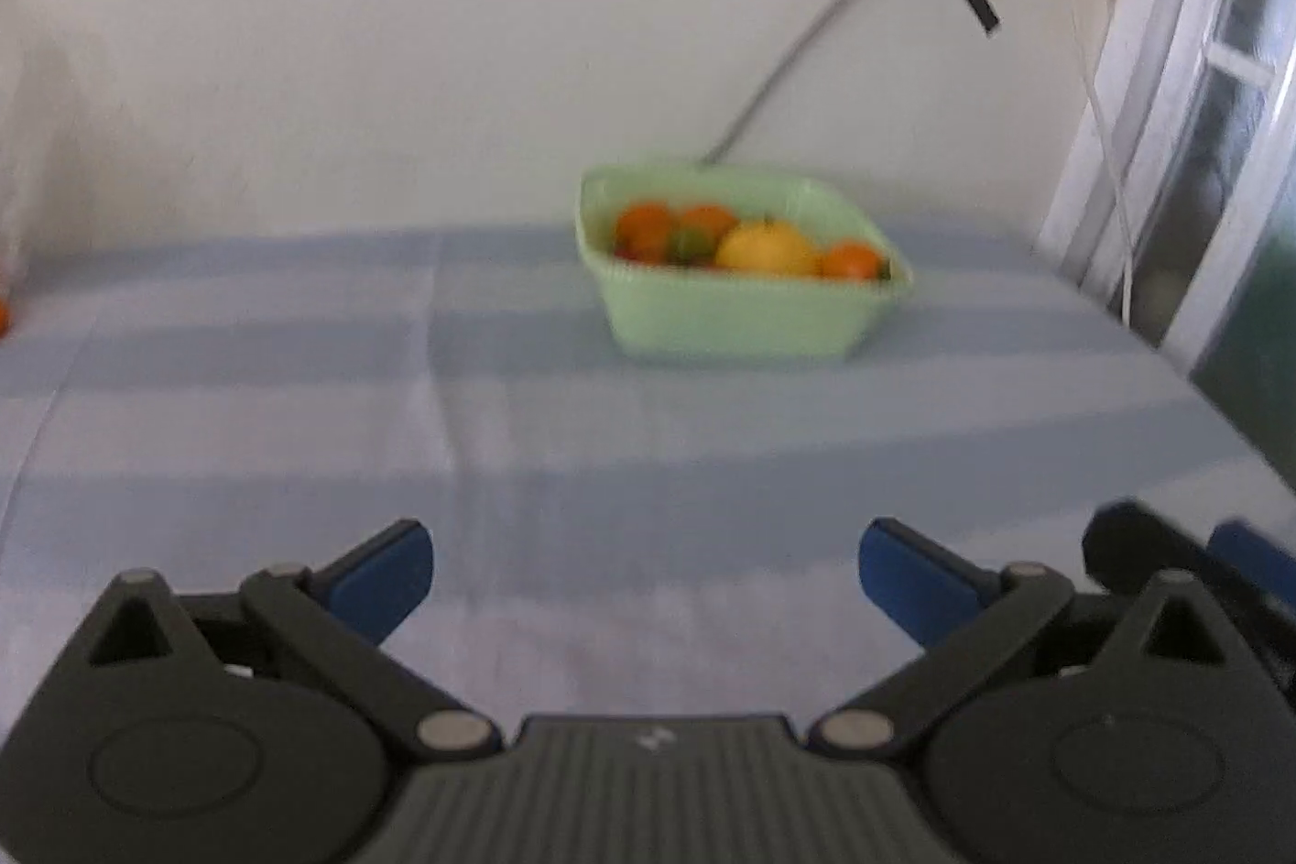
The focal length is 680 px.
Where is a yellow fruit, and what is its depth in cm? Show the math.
Location: (763, 248)
Edge pixels: (720, 243), (818, 251)
Span in the image = √((818 − 720)² + (251 − 243)²) = 98 px
Actual span ≈ 5.1 cm
Depth = focal length × actual span / span in the image = 680 × 5.1 / 98 = 35.4 cm
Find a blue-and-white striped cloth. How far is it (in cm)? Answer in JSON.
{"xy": [646, 538], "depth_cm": 24.8}
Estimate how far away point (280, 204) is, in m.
0.406
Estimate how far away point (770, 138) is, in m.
0.482
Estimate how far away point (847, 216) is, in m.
0.409
